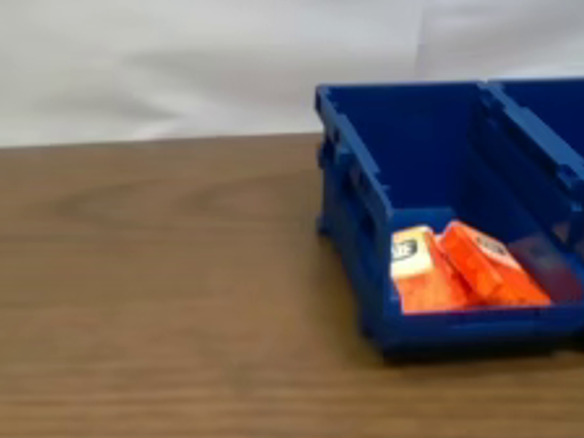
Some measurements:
distance from camera to the spot at pixel [478, 217]?
48.8 cm.
distance from camera to the spot at pixel [368, 358]?
40.4 cm.
distance from camera to the spot at pixel [481, 139]?
48.1 cm.
distance from camera to the spot at pixel [308, 74]?
59.7 cm.
distance from camera to the spot at pixel [371, 183]?
38.0 cm.
distance from camera to the spot at pixel [251, 233]?
50.6 cm.
Given 100 cm, is the spot at pixel [488, 358] nearer the camera than that? (yes/no)
Yes.
